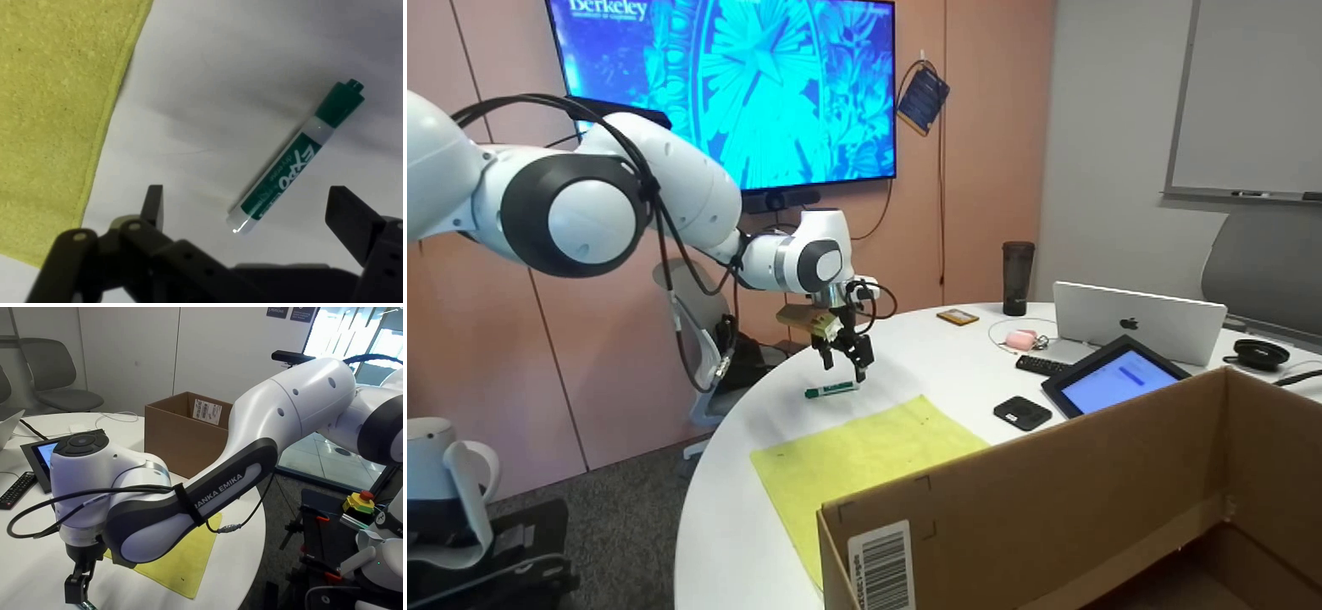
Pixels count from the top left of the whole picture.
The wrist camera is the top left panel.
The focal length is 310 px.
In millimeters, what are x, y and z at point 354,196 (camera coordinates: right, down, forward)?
(70, 21, 144)

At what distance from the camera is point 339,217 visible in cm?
15.1

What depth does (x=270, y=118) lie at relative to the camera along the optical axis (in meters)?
0.202

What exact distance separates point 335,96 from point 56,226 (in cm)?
21.2

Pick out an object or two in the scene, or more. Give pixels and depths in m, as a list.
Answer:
- marker (292, 162): 0.199 m

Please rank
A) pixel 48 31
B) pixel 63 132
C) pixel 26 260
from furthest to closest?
pixel 26 260 → pixel 63 132 → pixel 48 31

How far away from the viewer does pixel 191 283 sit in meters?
0.080

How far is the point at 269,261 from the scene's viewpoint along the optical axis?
245 millimetres

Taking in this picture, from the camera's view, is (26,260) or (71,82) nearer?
(71,82)

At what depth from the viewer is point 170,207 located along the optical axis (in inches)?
8.88

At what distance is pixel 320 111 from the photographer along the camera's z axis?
193mm

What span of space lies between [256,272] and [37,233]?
0.197 metres

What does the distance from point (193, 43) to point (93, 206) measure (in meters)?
0.135

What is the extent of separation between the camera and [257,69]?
0.190 meters

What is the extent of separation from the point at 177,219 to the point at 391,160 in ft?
0.503

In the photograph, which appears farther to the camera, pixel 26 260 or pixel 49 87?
pixel 26 260

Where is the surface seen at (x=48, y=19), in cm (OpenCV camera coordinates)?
(-8.8, -7.5, 17.3)

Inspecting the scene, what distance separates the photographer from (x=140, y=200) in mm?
223
